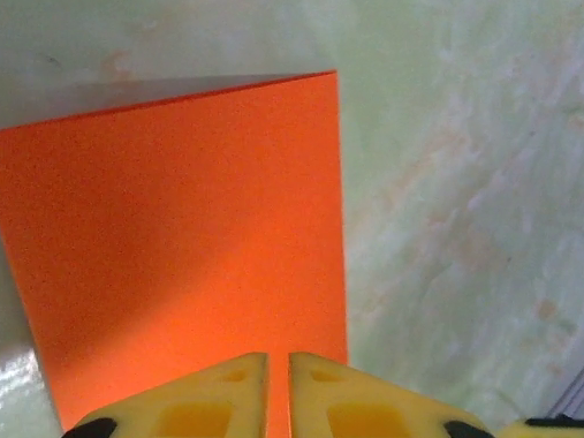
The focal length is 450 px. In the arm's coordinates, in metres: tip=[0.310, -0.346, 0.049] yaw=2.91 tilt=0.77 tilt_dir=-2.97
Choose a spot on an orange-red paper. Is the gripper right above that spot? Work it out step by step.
Orange-red paper: pixel (172, 227)
Spot straight below the gripper: (195, 294)
Error right in the image ≈ -0.006 m
Error up in the image ≈ 0.020 m
Image right, in the arm's axes = (cos(yaw), sin(yaw)) = (cos(2.91), sin(2.91)) = (-0.973, 0.230)
Image up, in the arm's axes = (-sin(yaw), cos(yaw)) = (-0.230, -0.973)
Move = error right × image right + error up × image up = -0.006 × (-0.973, 0.230) + 0.020 × (-0.230, -0.973) = (0.001, -0.021) m
Goal = tip + move = (0.310, -0.346) + (0.001, -0.021) = (0.311, -0.367) m
Length of the move = √(0.001² + (-0.021)²) = 0.021 m
Lined up (within 0.02 m)? 0.021 ≥ 0.02, so no
